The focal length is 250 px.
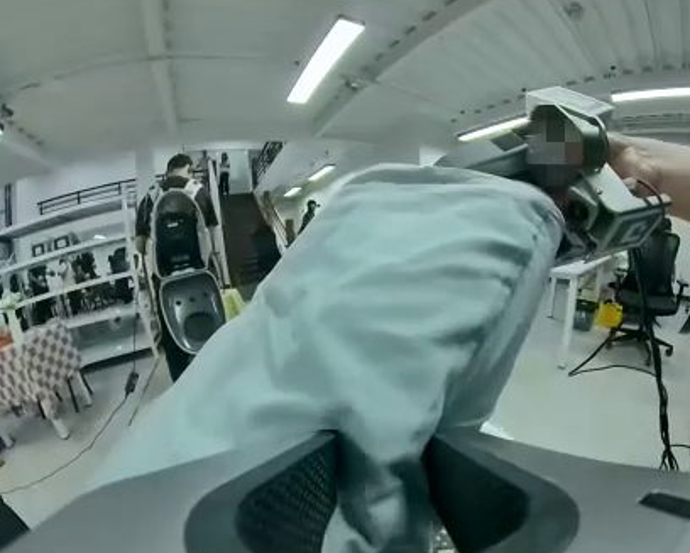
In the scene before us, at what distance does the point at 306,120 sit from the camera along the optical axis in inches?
148.09

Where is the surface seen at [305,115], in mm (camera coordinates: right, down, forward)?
(-641, -2391, 3563)

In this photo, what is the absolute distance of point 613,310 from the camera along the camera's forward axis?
5.835ft

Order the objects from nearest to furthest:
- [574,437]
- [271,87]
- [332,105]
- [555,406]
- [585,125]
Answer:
[585,125]
[574,437]
[555,406]
[271,87]
[332,105]

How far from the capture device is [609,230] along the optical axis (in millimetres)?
131

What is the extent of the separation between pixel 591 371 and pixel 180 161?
320.4 cm

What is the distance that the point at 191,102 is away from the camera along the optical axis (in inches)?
105.34

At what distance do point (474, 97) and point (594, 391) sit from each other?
12.121 ft

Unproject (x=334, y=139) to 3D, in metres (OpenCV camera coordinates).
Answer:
(-0.223, -2.234, 3.988)

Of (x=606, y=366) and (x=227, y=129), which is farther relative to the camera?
(x=227, y=129)

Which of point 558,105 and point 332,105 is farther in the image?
point 332,105

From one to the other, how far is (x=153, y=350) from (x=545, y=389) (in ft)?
12.851

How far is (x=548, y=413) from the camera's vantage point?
1.067 meters

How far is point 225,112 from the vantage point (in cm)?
311.0

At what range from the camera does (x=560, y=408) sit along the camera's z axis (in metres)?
1.070

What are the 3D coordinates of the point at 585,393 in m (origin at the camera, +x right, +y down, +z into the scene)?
(1.556, 0.741, 1.108)

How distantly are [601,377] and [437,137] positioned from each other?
3.981 meters

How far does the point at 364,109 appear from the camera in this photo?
327.2 cm

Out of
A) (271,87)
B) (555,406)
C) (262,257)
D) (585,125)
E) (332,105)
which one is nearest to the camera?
(585,125)

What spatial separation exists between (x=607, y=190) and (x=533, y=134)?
0.248 ft

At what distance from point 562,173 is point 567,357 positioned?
226.1cm

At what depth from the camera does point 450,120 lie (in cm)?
367.9

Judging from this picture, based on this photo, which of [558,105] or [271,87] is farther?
[271,87]
